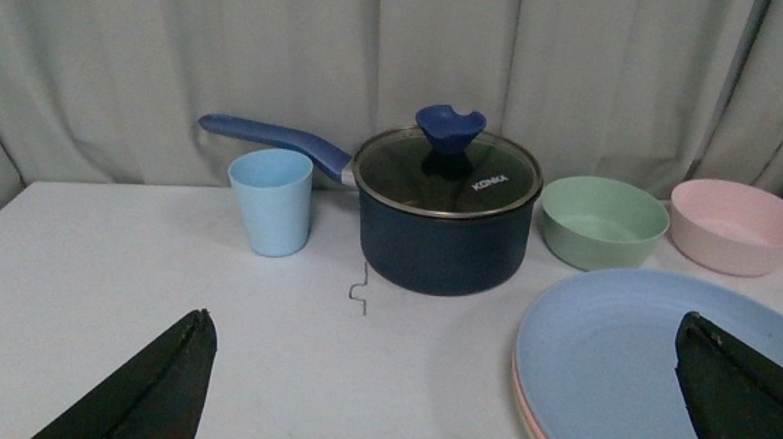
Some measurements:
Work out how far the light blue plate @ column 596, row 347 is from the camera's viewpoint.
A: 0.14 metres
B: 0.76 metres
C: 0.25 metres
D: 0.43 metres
D

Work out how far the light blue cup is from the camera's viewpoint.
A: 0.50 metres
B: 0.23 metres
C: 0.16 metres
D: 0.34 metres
A

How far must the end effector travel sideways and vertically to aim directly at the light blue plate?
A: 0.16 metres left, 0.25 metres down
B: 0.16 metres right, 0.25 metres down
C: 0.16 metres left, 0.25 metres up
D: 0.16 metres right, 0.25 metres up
B

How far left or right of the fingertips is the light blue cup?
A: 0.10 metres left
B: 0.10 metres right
A

